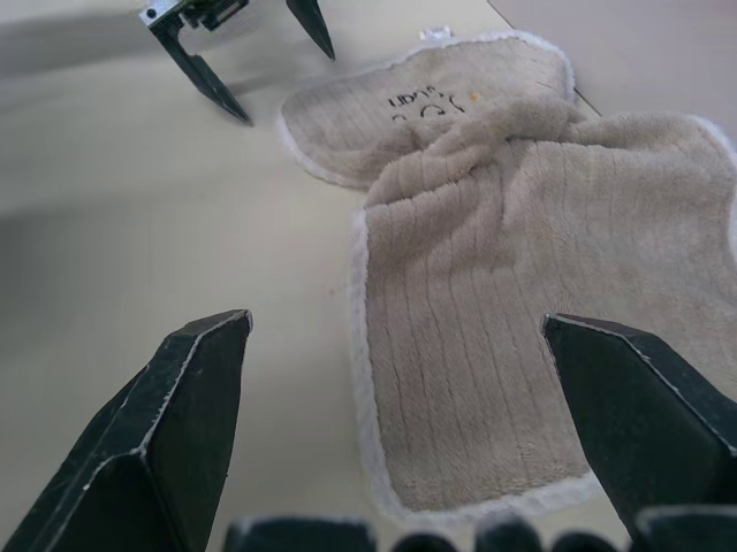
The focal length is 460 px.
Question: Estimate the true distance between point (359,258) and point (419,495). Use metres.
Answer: 0.117 m

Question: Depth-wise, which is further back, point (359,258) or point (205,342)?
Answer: point (359,258)

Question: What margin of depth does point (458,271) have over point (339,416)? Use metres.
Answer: 0.035 m

